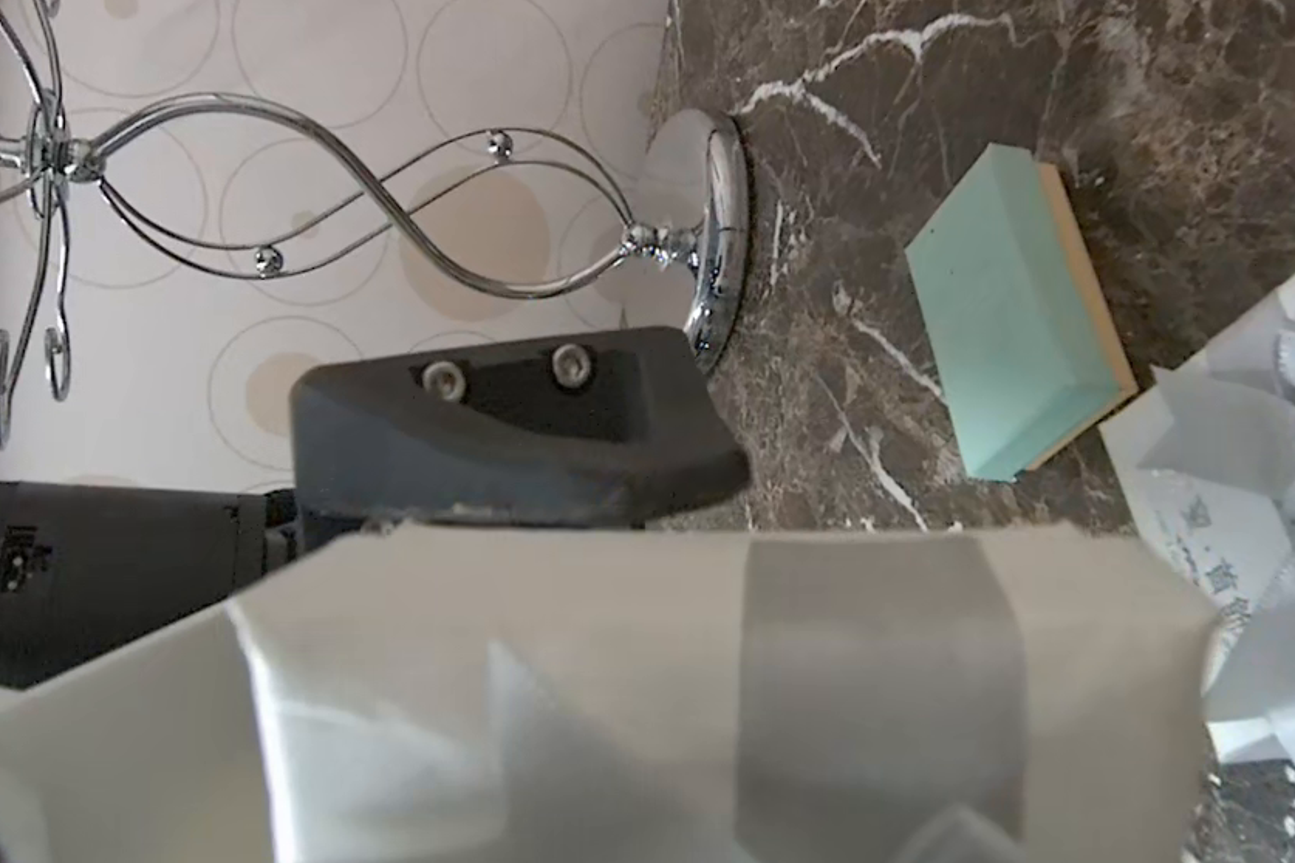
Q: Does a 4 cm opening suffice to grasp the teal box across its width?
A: No
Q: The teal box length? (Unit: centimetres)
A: Best guess, 8.2 cm.
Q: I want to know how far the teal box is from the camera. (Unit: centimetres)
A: 29.7 cm from the camera.
